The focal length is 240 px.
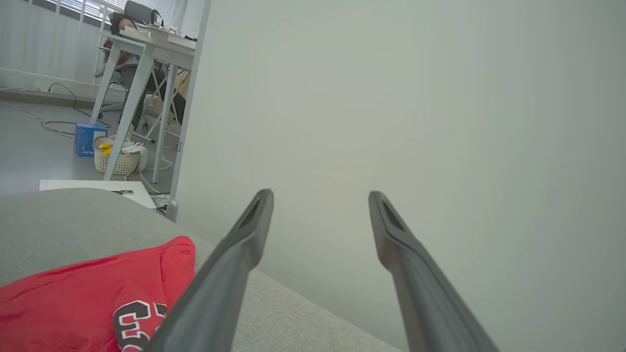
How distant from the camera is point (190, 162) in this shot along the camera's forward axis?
0.738m

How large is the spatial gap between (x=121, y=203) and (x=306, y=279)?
45.6 centimetres

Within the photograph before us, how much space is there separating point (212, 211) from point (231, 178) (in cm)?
13.1

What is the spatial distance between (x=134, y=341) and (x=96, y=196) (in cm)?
41.9

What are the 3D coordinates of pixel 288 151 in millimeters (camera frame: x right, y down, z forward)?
(-60, -56, 591)

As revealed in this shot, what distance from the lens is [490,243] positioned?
0.446m

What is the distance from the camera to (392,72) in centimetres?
47.3

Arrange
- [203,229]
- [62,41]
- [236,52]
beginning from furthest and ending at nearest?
[62,41]
[203,229]
[236,52]

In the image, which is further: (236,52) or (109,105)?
(109,105)

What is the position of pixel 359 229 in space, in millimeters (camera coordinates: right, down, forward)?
(105, 123, 542)

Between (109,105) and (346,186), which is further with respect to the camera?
(109,105)

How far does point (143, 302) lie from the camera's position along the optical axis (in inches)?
10.44

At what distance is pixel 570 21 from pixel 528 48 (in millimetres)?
68

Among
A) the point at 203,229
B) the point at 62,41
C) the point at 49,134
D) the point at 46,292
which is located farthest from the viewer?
the point at 62,41

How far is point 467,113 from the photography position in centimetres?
43.2

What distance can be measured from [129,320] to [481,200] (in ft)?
1.807

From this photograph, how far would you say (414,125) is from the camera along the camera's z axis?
469mm

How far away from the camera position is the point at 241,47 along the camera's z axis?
61.2 cm

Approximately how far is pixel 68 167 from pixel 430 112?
1.615m

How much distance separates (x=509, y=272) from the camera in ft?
1.445

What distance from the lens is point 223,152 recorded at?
26.66 inches

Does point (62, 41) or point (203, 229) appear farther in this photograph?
point (62, 41)

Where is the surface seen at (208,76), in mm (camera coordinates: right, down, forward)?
(-294, -278, 671)
